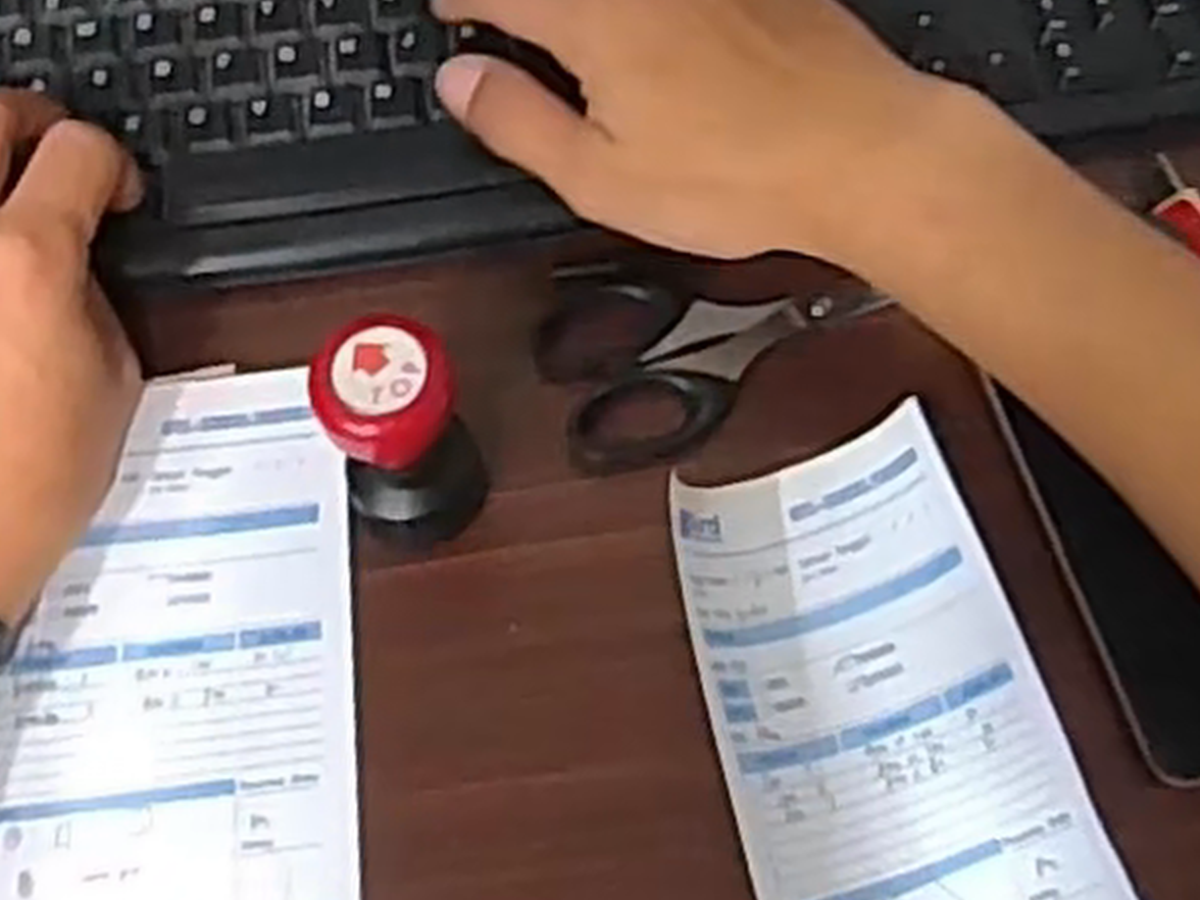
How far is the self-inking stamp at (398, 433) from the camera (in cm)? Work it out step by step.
Endpoints: (359, 322), (432, 546)
Real size ≈ 6.2 cm
Size in pixels = √((432 - 359)² + (546 - 322)²) = 236 px
Focal length ≈ 1550 px
Depth = focal length · real size / size in pixels = 1550 · 6.2 / 236 = 40.7 cm
